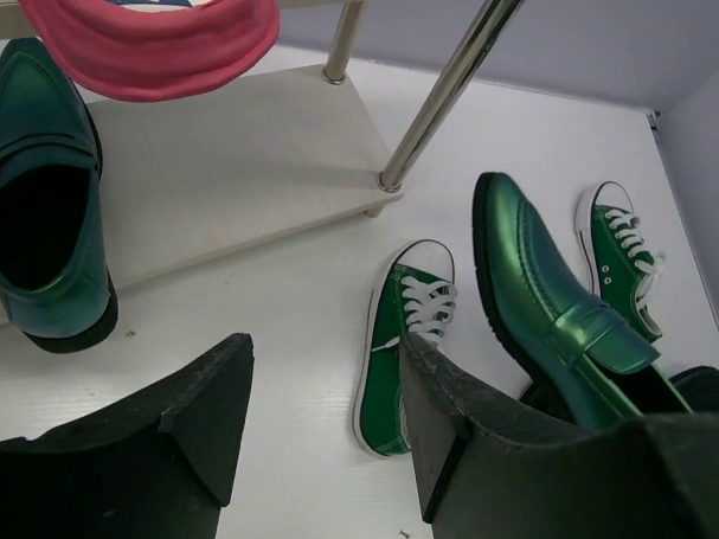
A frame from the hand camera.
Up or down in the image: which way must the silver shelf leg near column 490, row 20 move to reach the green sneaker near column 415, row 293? down
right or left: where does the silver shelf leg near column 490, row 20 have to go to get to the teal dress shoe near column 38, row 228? left
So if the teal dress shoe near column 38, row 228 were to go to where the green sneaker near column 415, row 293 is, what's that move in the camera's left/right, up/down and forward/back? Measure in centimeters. 30.2 cm right; 4.9 cm down; 17.0 cm forward
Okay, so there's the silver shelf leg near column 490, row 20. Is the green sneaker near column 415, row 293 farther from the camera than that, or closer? farther
